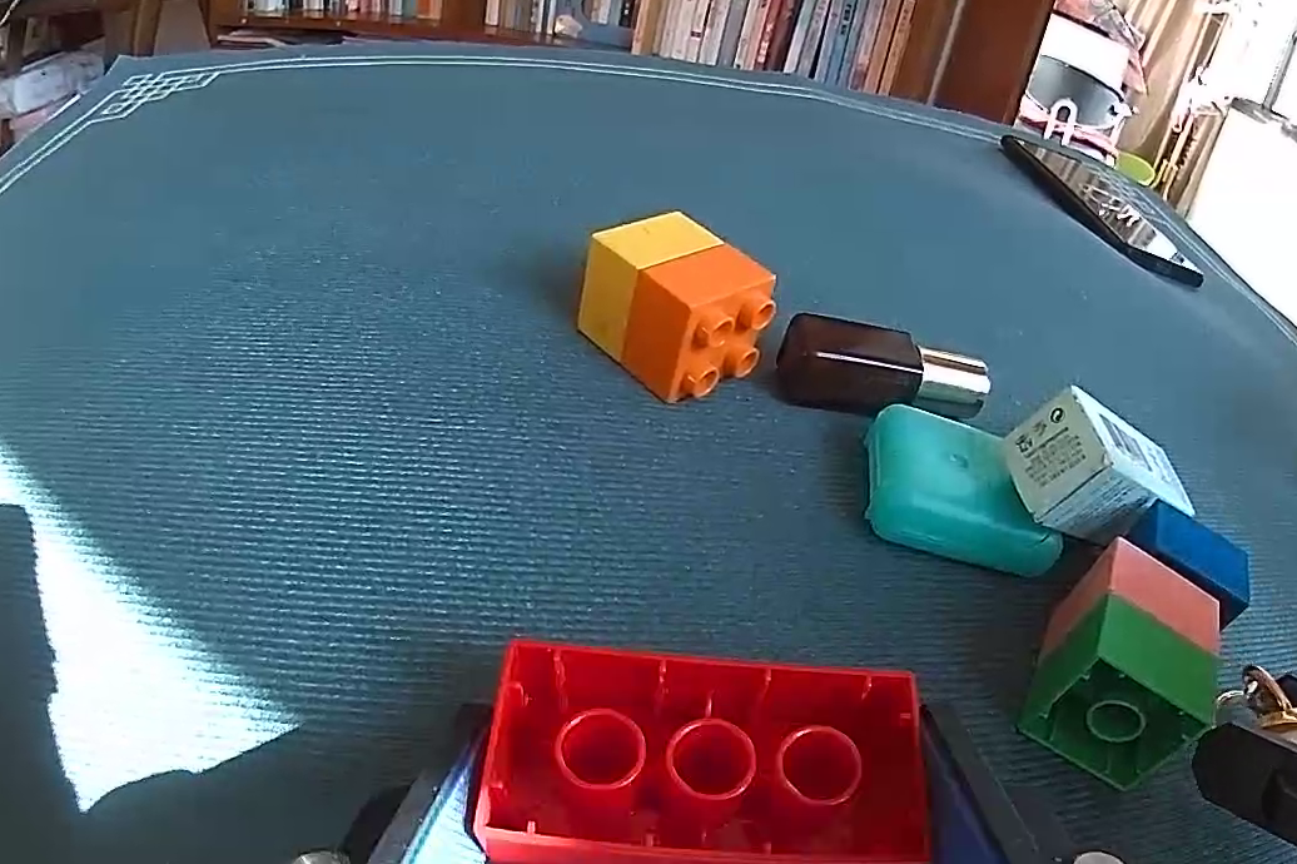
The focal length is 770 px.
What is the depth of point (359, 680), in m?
0.126
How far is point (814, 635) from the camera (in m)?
0.154
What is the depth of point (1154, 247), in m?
0.371
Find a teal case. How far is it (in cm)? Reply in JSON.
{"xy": [944, 495], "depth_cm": 16.9}
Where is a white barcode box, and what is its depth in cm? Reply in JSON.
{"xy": [1089, 472], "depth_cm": 15.1}
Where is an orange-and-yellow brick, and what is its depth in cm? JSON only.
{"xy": [672, 303], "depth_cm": 17.5}
